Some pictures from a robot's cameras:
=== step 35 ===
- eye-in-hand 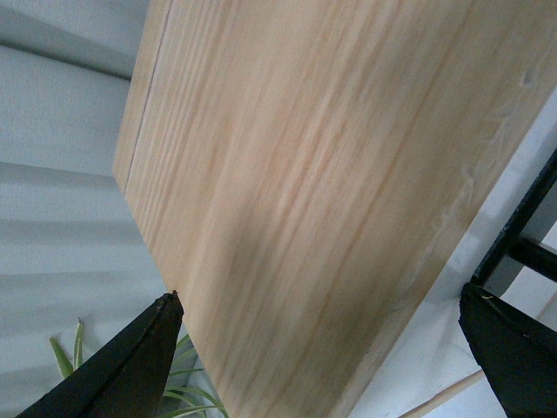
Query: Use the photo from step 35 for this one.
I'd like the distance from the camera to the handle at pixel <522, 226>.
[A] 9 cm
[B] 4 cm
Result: A
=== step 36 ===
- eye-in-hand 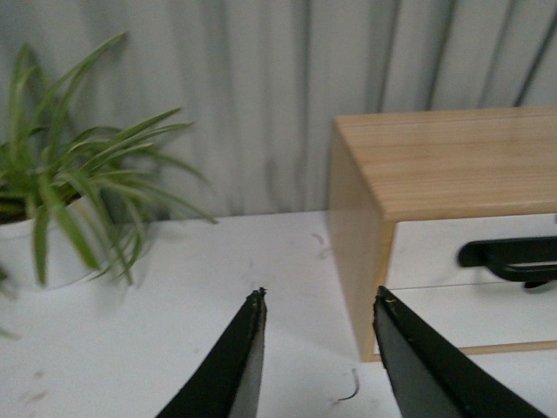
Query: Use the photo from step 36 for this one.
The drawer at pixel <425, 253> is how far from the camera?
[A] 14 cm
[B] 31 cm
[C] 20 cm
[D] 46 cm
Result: B
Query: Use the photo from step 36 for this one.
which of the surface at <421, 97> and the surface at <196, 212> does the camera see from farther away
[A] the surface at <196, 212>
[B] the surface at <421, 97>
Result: A
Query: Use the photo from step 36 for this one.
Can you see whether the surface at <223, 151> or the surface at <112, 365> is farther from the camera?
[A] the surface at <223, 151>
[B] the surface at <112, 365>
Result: A
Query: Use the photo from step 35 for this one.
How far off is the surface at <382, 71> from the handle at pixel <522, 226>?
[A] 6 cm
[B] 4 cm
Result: A
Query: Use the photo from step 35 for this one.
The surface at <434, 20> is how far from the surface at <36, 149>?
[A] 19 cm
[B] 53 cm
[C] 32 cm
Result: C
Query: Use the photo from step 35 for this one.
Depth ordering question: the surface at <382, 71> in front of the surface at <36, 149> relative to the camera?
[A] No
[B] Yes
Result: B
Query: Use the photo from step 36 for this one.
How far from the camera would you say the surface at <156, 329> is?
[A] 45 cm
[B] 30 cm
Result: A
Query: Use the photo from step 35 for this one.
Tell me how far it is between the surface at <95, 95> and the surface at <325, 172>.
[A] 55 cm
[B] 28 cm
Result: B
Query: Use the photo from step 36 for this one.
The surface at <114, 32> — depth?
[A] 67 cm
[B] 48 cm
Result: B
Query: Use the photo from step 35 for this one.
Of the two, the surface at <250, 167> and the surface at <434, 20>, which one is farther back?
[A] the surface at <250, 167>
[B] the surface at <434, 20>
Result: A
